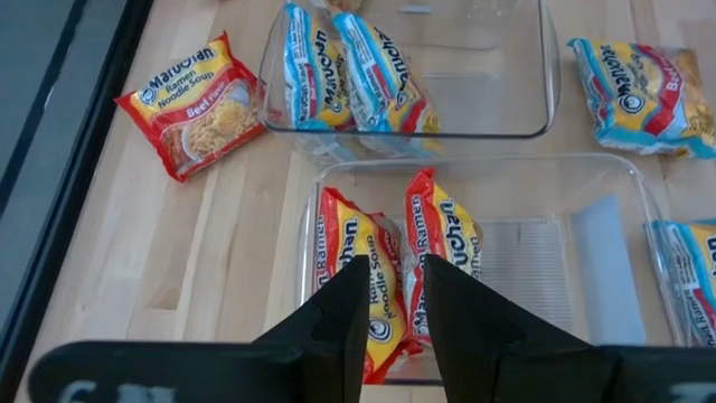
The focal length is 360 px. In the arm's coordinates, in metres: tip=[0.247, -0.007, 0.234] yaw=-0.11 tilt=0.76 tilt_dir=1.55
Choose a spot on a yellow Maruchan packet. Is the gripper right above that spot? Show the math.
Yellow Maruchan packet: pixel (351, 235)
Spot straight below the gripper: (395, 321)
Error right in the image ≈ -0.031 m
Error up in the image ≈ 0.060 m
Image right, in the arm's axes = (cos(yaw), sin(yaw)) = (cos(-0.11), sin(-0.11)) = (0.994, -0.110)
Image up, in the arm's axes = (-sin(yaw), cos(yaw)) = (0.110, 0.994)
Move = error right × image right + error up × image up = -0.031 × (0.994, -0.110) + 0.060 × (0.110, 0.994) = (-0.024, 0.063) m
New position = tip + move = (0.247, -0.007) + (-0.024, 0.063) = (0.223, 0.056) m
Distance to move = √((-0.024)² + 0.063²) = 0.067 m
Lined up (within 0.02 m)? 0.067 ≥ 0.02, so no
